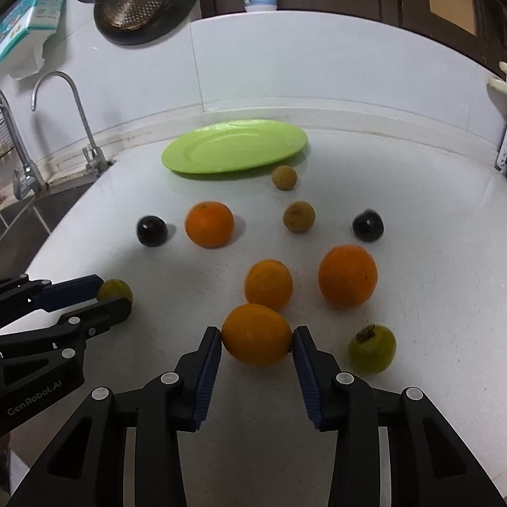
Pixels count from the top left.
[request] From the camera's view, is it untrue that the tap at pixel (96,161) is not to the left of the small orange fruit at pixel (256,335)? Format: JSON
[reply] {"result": "yes"}
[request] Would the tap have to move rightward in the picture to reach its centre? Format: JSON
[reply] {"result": "yes"}
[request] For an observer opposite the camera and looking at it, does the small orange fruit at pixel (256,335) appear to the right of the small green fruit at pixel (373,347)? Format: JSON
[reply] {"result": "yes"}
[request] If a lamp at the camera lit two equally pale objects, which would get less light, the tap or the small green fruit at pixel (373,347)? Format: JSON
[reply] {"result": "the tap"}
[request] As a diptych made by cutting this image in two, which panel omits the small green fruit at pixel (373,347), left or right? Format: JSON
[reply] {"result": "left"}
